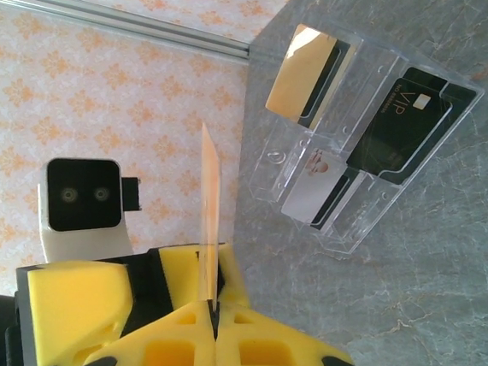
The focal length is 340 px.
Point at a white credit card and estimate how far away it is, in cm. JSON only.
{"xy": [323, 170], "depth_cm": 33.8}
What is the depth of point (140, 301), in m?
0.185
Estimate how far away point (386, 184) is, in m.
0.324
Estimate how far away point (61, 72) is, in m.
0.701
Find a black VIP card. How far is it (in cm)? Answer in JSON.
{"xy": [422, 105], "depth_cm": 26.4}
